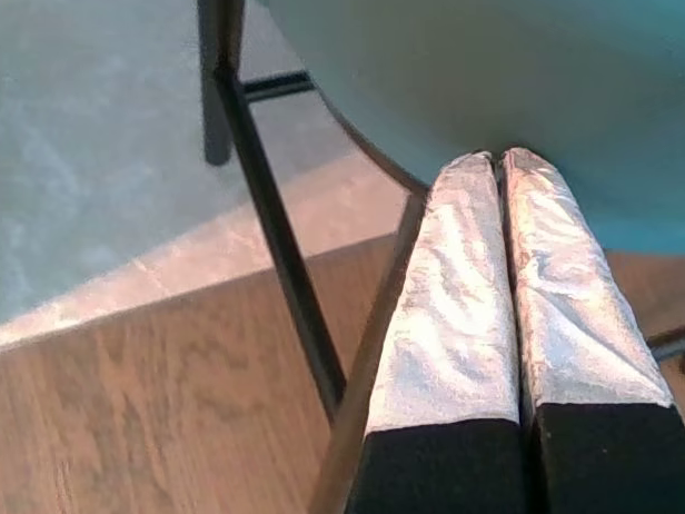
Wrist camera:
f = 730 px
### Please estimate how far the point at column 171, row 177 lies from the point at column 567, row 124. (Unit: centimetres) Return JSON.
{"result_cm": 71.3}

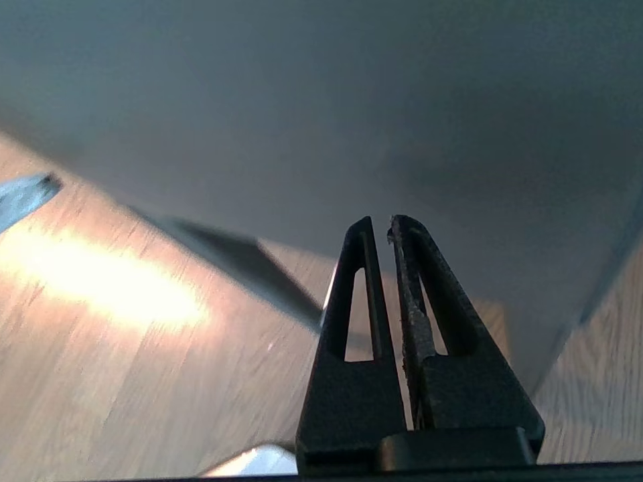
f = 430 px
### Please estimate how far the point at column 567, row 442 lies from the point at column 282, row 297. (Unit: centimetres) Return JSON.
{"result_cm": 48.6}

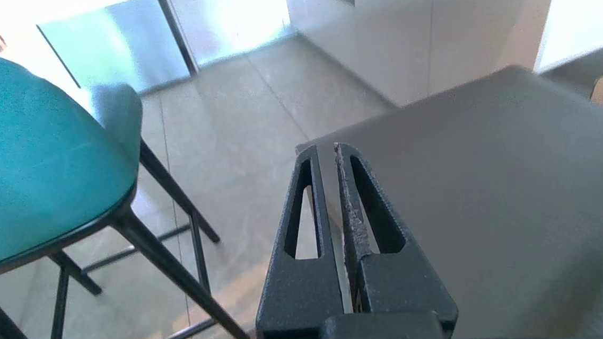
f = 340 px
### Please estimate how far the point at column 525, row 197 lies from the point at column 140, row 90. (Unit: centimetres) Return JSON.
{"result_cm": 219.8}

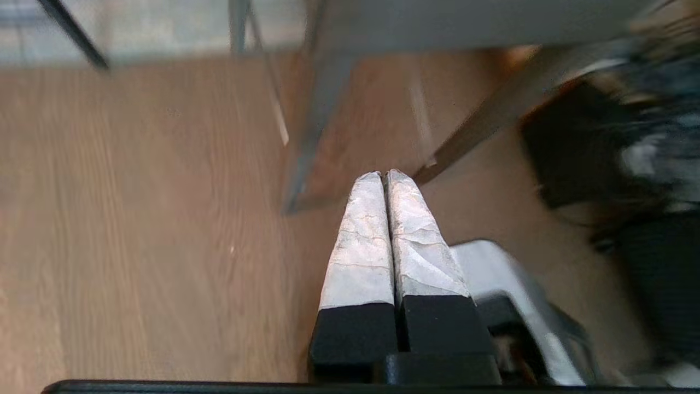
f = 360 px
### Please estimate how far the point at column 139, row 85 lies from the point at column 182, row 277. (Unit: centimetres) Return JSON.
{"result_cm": 44.1}

